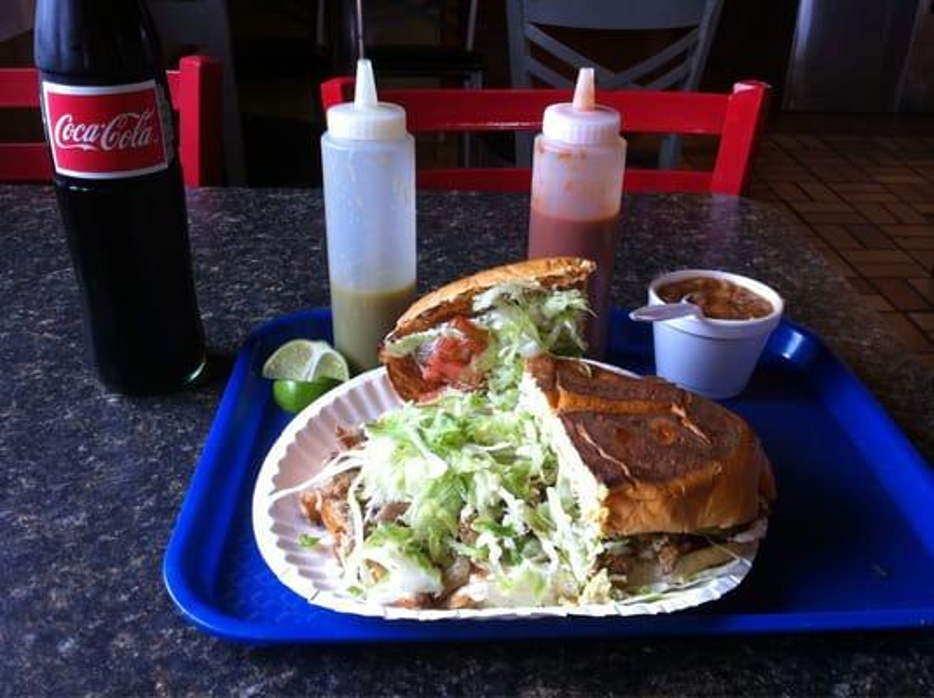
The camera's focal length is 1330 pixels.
What is the longest measurement of the lime wedge seen at (306, 362)? Measure in centimeters. Leave out the unit. 4.8
Wider than 5 centimeters? I mean the white paper cup seen at (713, 341). Yep
Which one is more in the foreground, the toasted bun seen at (655, 449) or the red squeeze bottle seen at (578, 194)? toasted bun
Along whichever side is longest, how long is the red squeeze bottle seen at (578, 194)? Measure in centimeters. Leave out the unit. 16.5
wondering how long the paper plate is
Measure in centimeters. Leave out the unit. 24.2
What does the red squeeze bottle seen at (578, 194) measure across? Measure in centimeters. Leave out the unit. 5.0
